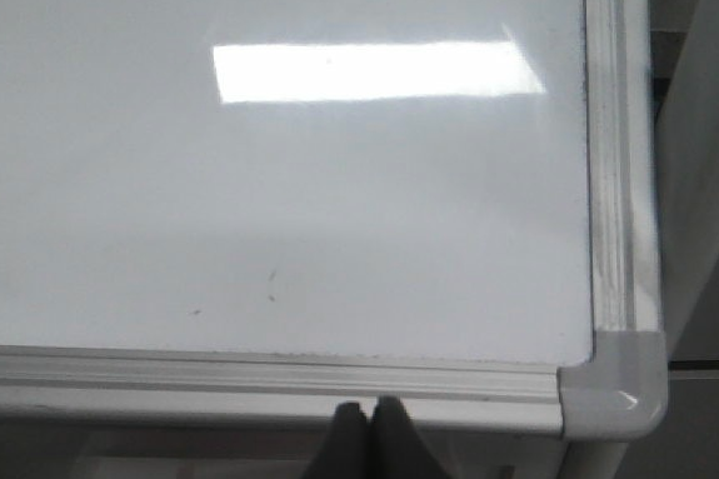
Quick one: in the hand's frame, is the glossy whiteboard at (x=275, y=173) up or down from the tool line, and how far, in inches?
You'd move 1.4 inches up.
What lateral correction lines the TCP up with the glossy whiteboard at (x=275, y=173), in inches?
1.2 inches left, more or less.
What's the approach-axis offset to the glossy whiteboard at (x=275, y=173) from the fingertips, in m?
About 0.094 meters along the axis.
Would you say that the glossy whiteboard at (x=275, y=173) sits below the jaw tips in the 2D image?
No.
